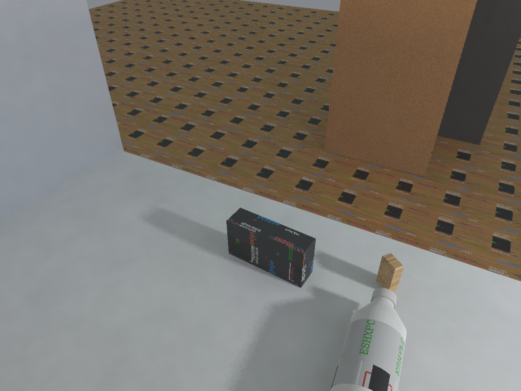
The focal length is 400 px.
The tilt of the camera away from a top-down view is 53 deg.
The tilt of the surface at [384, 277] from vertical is 0 deg.
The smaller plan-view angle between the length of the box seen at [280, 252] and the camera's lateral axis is 33 deg.
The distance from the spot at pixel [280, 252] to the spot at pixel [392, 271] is 150 mm.
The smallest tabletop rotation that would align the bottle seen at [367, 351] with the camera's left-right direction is 67 deg.
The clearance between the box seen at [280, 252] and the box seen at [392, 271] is 91 mm.
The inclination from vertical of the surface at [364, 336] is 66 deg.
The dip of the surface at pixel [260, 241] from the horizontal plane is 90 deg.
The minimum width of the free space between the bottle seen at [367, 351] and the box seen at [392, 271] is 33 mm.
